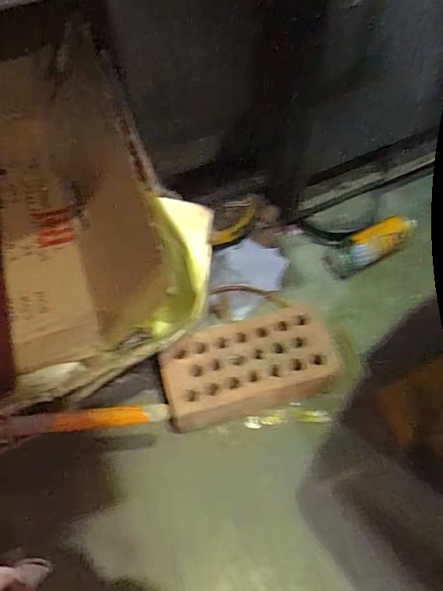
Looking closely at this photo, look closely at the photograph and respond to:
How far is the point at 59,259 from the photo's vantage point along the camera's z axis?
745 millimetres

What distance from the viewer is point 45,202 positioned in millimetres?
770

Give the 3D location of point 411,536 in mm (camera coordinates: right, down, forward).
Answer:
(255, 322, 628)

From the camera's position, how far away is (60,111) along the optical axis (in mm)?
809

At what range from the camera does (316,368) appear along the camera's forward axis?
635 mm

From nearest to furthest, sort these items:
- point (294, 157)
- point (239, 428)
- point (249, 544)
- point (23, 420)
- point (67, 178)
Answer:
point (23, 420) → point (249, 544) → point (239, 428) → point (67, 178) → point (294, 157)

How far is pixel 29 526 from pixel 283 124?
2.497ft

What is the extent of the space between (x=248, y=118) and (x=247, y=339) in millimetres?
437

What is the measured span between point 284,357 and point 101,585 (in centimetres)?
36.5

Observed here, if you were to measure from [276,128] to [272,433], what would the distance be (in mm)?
551

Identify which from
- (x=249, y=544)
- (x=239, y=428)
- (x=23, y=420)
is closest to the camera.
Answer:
(x=23, y=420)

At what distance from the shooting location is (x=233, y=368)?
635mm

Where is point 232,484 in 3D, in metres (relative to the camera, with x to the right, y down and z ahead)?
(0.015, 0.258, 0.642)

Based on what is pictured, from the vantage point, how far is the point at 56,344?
705 mm

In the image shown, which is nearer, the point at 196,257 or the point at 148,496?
the point at 196,257

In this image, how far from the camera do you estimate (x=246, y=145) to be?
90.8 cm

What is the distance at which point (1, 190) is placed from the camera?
760 millimetres

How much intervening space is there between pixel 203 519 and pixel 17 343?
0.36 m

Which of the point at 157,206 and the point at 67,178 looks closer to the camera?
the point at 157,206

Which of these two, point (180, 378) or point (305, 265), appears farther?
point (305, 265)

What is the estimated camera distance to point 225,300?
921mm

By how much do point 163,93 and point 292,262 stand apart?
1.320 ft

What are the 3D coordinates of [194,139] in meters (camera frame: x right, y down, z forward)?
(-0.051, -0.296, 0.894)
